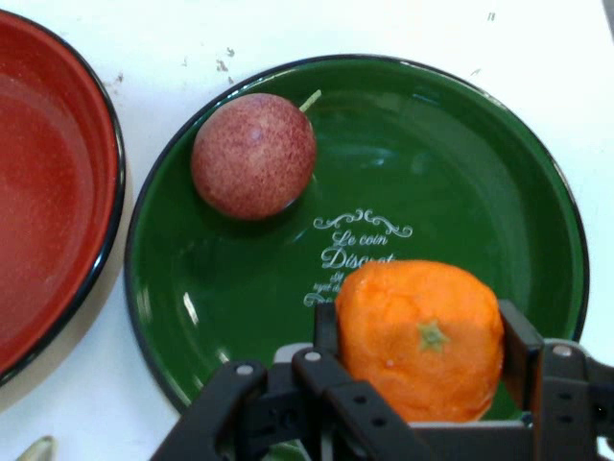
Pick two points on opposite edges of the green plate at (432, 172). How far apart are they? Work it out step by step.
True size ~ 22.1 cm
Edges: (125, 255), (562, 177)
Size in pixels = sqrt((562 - 125)**2 + (255 - 177)**2) = 444 px
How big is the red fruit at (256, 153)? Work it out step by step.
True size ~ 6.5 cm
Edges: (208, 202), (299, 110)
Size in pixels = sqrt((299 - 208)**2 + (202 - 110)**2) = 129 px
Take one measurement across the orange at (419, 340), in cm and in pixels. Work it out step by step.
True size ~ 4.4 cm
Edges: (340, 340), (502, 340)
Size in pixels = 502 - 340 = 162 px
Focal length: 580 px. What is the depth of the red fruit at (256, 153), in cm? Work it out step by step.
Distance from the camera = focal length * true size / size in pixels = 580 * 6.5 / 129 = 29.2 cm
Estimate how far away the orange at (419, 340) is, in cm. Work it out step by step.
Distance from the camera = focal length * true size / size in pixels = 580 * 4.4 / 162 = 15.8 cm
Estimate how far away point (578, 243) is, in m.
0.285
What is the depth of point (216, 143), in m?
0.276
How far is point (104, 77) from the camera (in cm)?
35.8
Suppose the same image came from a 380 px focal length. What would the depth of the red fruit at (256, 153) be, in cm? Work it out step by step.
Distance from the camera = focal length * true size / size in pixels = 380 * 6.5 / 129 = 19.1 cm
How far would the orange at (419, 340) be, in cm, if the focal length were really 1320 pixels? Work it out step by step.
Distance from the camera = focal length * true size / size in pixels = 1320 * 4.4 / 162 = 35.9 cm
